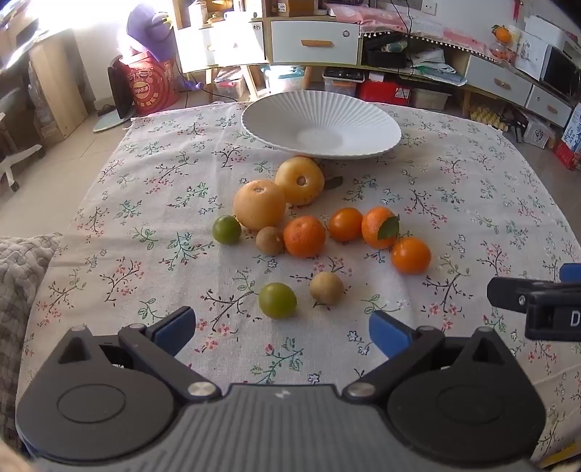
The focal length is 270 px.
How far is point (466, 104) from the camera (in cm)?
103.5
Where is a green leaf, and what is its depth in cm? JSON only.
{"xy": [390, 228], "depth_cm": 22.3}
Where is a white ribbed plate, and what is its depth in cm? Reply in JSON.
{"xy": [313, 123], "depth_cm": 37.4}
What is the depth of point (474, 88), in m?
0.892
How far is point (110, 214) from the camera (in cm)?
29.4
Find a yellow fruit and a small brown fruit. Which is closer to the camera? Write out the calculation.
Yellow fruit: pixel (299, 177), depth: about 26.8 cm
Small brown fruit: pixel (269, 238), depth: about 24.0 cm
Depths: 24.0 < 26.8
Answer: small brown fruit
